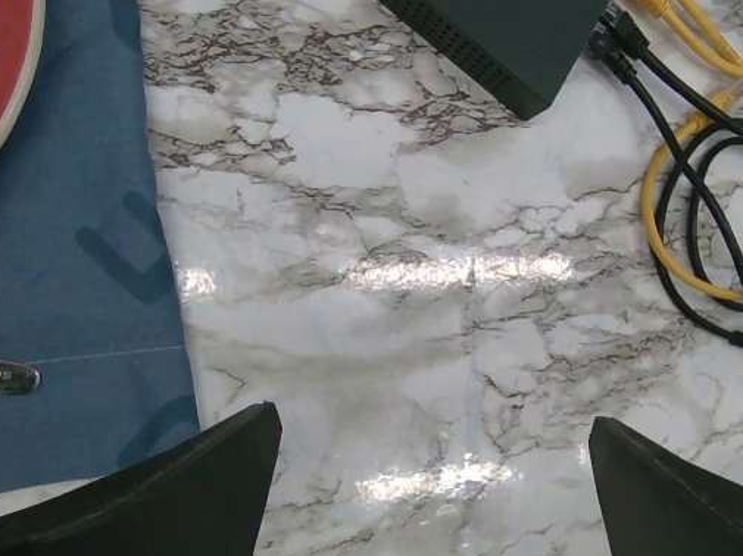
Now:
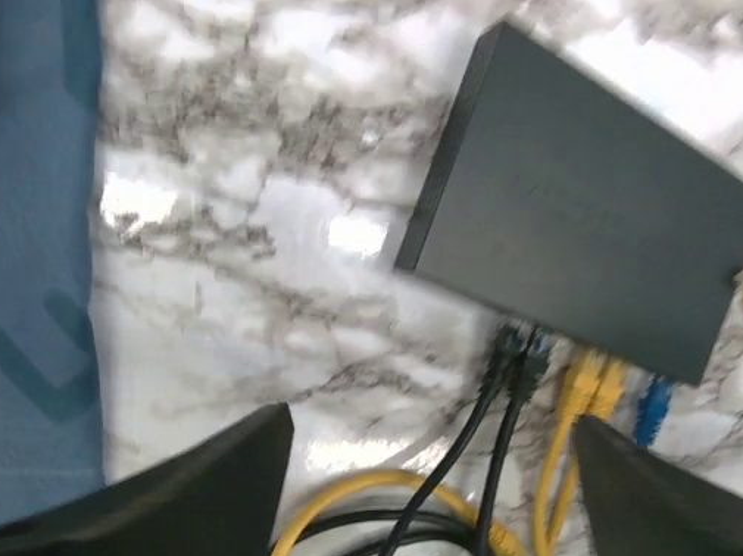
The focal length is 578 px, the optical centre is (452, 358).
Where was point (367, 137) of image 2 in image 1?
[353, 56]
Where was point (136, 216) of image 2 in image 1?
[181, 141]
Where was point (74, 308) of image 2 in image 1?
[147, 205]
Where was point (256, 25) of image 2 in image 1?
out of view
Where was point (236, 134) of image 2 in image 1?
[248, 66]
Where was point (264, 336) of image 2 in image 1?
[297, 228]
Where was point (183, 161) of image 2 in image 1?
[210, 91]
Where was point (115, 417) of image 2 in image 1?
[188, 307]
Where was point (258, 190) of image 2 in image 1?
[273, 109]
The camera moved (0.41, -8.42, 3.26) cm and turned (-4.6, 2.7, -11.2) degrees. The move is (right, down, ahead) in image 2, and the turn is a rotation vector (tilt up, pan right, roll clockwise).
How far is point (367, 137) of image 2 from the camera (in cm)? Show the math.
Same point in image 1: (353, 56)
Lens distortion: small
Corrected for the turn = (353, 56) rotated by (4.6, -2.7, 11.2) degrees = (388, -25)
Shift in y = -25 - 137 = -162 px
Pixels from centre = -25 - 358 = -383 px
Depth = (focal length * move down - pixels from centre * move ahead) / shift = (578 * (-8.42) - (-383) * 3.26) / (-162) = (-4866.76 - (-1248.58)) / (-162) = -3618.18 / (-162) = 22.3 cm
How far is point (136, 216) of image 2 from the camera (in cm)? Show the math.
Same point in image 1: (181, 141)
Lens distortion: small
Corrected for the turn = (181, 141) rotated by (4.6, -2.7, 11.2) degrees = (191, 26)
Shift in y = 26 - 216 = -190 px
Pixels from centre = 26 - 358 = -332 px
Depth = (focal length * move down - pixels from centre * move ahead) / shift = (578 * (-8.42) - (-332) * 3.26) / (-190) = (-4866.76 - (-1082.32)) / (-190) = -3784.44 / (-190) = 19.9 cm
